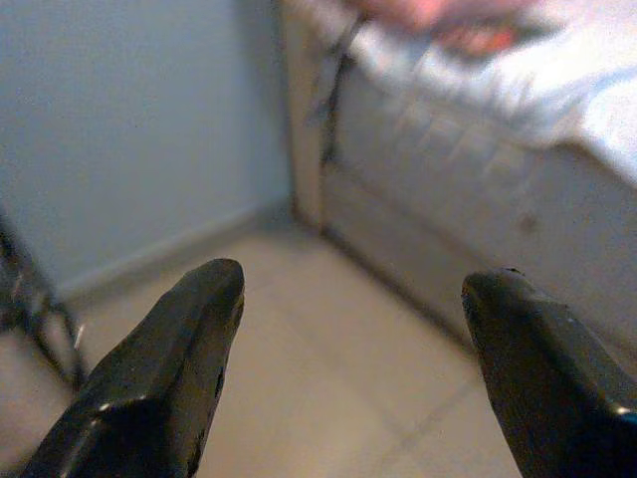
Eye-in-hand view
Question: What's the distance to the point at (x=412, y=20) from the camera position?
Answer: about 0.705 meters

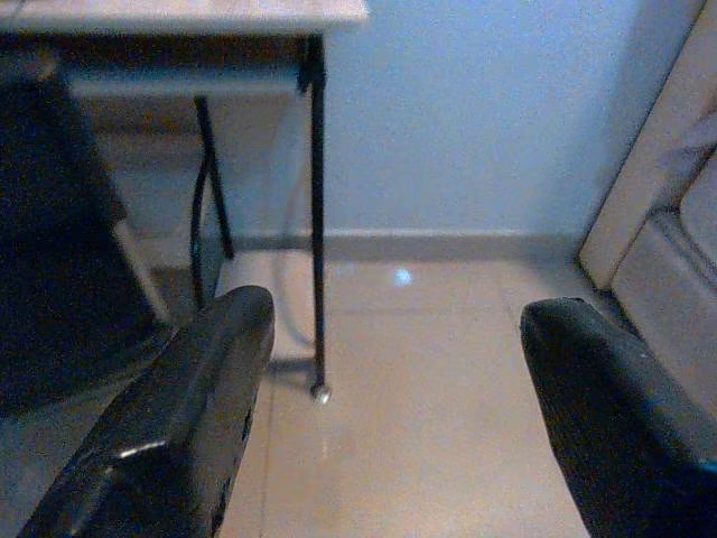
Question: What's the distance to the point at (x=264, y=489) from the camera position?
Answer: about 0.777 meters

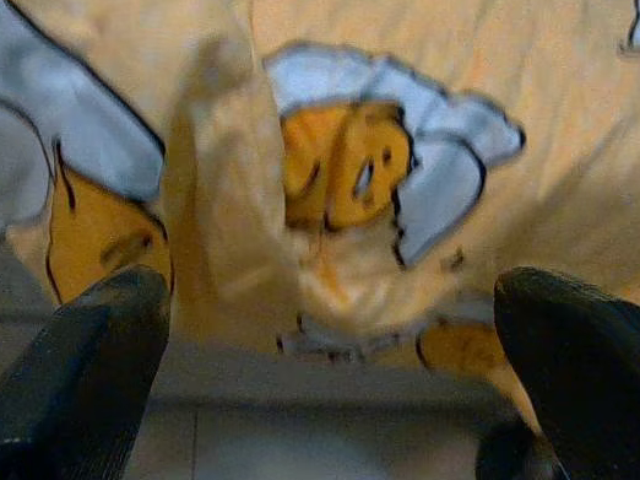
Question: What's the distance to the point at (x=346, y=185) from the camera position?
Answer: about 0.406 meters

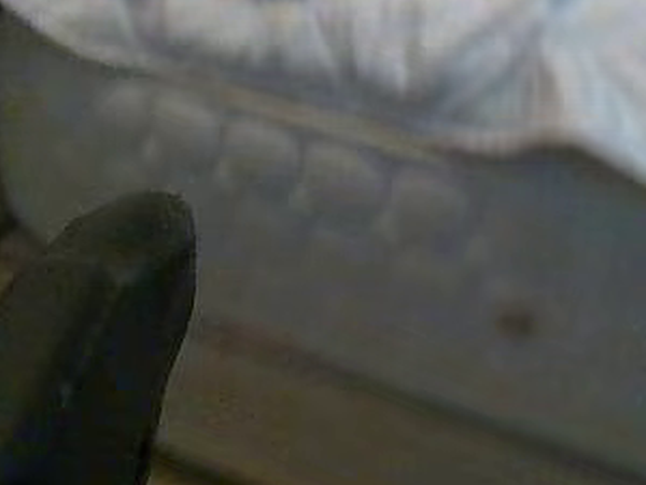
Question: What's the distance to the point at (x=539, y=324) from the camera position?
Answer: about 0.576 meters

